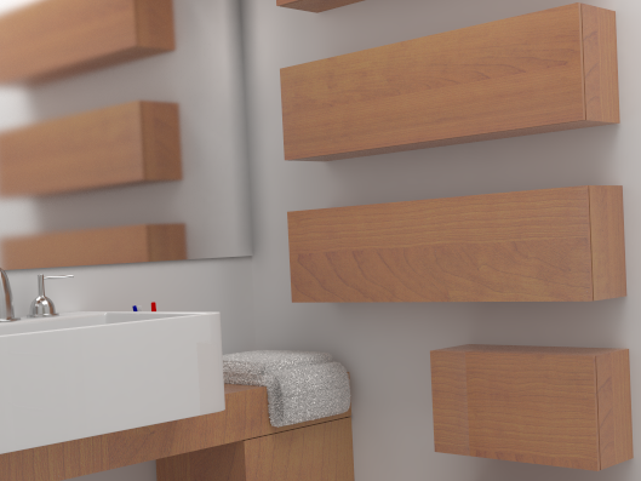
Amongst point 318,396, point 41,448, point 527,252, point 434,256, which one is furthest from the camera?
point 318,396

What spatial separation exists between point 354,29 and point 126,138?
26.7 inches

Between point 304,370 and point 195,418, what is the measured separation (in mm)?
392

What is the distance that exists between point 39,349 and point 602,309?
126 cm

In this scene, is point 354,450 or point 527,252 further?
point 354,450

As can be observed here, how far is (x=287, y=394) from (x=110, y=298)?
54cm

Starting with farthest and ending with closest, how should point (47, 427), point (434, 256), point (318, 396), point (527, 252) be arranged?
point (318, 396)
point (434, 256)
point (527, 252)
point (47, 427)

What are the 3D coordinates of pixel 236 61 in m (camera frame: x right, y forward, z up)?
(-0.25, 3.19, 0.53)

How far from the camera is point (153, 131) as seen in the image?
2.94 metres

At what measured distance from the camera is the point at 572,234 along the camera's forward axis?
2346 mm

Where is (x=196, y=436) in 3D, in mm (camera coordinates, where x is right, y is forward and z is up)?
(-296, 2544, -471)

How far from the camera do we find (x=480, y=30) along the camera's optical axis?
2.48 metres

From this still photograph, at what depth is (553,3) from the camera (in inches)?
100

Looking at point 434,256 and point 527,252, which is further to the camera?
point 434,256

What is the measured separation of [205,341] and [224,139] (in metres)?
0.96

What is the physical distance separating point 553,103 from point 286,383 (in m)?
0.95

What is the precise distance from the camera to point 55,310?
257cm

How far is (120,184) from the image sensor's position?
2.84 m

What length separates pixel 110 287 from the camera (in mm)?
2814

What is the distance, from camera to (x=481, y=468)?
2.70 m

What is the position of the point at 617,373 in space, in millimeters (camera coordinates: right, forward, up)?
(644, 2398, -292)

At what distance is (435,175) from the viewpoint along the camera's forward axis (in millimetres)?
2771

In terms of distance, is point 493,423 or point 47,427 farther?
point 493,423
